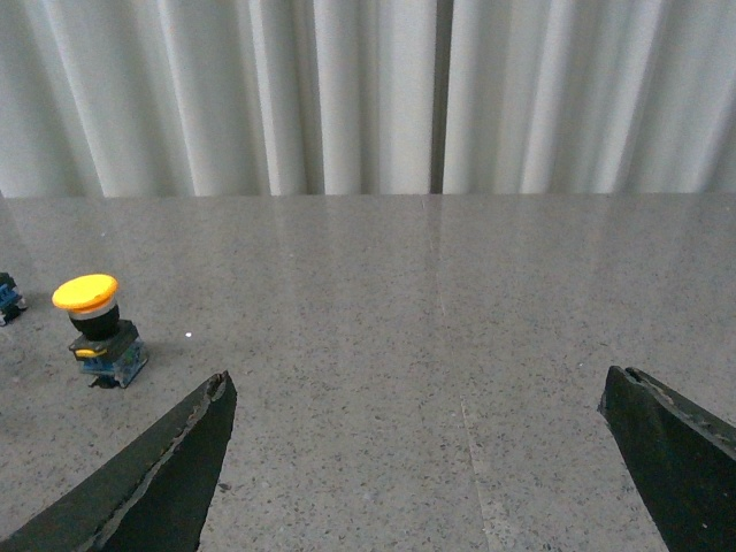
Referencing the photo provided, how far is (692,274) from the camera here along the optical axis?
46.8 cm

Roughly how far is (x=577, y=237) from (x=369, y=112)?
33.4cm

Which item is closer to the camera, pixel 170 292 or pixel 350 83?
pixel 170 292

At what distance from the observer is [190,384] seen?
334mm

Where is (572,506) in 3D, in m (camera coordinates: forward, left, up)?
(0.249, -0.111, -0.123)

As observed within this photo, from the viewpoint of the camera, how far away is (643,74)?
609mm

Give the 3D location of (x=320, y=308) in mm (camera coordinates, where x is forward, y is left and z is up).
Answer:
(418, 44, -25)

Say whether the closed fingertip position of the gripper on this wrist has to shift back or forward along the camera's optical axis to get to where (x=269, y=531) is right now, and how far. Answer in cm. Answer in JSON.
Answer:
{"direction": "forward", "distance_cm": 13.8}

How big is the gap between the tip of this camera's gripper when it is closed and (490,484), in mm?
196

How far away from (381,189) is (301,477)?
52.5 centimetres

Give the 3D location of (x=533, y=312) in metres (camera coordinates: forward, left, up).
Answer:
(0.410, -0.147, -0.027)

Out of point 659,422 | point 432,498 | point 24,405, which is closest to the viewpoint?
point 659,422

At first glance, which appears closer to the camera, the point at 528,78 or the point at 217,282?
the point at 217,282

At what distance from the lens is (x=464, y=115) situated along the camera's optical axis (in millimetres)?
637

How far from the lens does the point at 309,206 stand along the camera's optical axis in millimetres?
638

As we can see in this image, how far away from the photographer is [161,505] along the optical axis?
71 millimetres

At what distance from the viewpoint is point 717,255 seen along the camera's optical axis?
1.649 ft

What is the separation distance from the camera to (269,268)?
484 millimetres

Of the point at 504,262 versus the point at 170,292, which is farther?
the point at 504,262

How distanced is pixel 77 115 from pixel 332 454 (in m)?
0.633

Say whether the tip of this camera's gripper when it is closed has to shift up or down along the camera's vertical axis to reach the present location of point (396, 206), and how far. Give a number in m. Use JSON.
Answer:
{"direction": "up", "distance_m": 0.126}

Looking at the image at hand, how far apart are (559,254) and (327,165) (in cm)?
35.2

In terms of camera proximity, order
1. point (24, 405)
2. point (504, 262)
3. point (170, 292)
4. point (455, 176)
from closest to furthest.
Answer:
point (24, 405), point (170, 292), point (504, 262), point (455, 176)

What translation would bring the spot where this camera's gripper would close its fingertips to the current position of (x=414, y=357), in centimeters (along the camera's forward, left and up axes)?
(25.9, -2.8, -3.7)

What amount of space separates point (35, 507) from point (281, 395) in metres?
0.150

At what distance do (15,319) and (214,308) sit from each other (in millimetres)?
177

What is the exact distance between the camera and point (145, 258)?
0.508 meters
